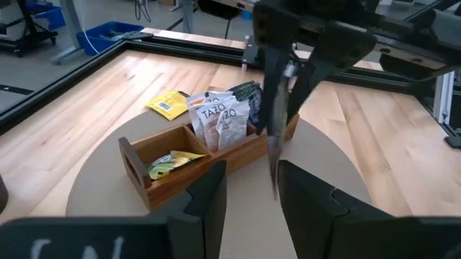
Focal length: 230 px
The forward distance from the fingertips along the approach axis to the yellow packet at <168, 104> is twelve inches.
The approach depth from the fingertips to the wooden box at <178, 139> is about eight inches.
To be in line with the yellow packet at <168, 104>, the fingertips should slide five inches to the left.
